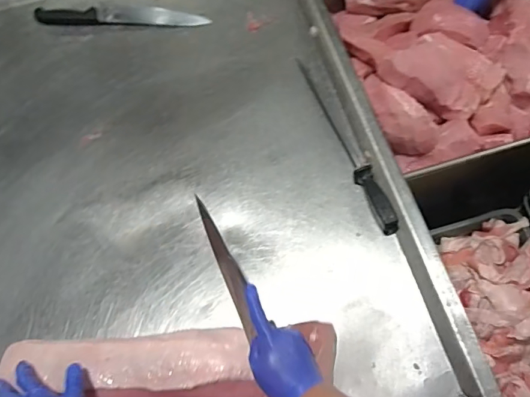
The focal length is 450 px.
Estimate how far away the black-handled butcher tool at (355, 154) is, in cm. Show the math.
Edges: (299, 58), (391, 235)
True size across the line of sight ≈ 36.1 cm
Size in pixels = sqrt((391 - 299)^2 + (235 - 58)^2) = 199 px
Distance = focal length * true size / size in pixels = 450 * 36.1 / 199 = 81.6 cm
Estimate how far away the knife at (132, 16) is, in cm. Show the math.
Edges: (33, 14), (205, 17)
True size across the line of sight ≈ 36.9 cm
Size in pixels = sqrt((205 - 33)^2 + (17 - 14)^2) = 172 px
Distance = focal length * true size / size in pixels = 450 * 36.9 / 172 = 96.5 cm
